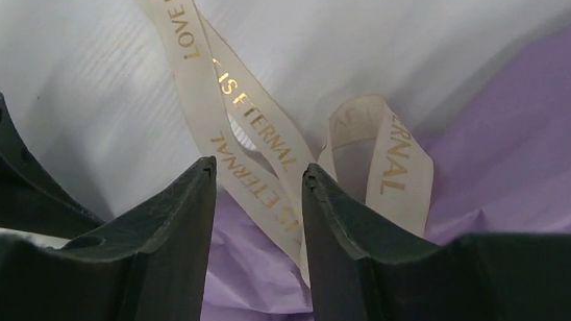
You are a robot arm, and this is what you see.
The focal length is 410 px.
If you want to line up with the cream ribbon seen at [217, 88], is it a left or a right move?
The answer is left.
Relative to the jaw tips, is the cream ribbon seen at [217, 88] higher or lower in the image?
The cream ribbon seen at [217, 88] is higher in the image.
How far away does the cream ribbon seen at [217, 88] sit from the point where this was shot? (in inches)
I'd estimate 9.7 in.
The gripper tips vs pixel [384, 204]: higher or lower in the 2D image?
The gripper tips are higher in the 2D image.
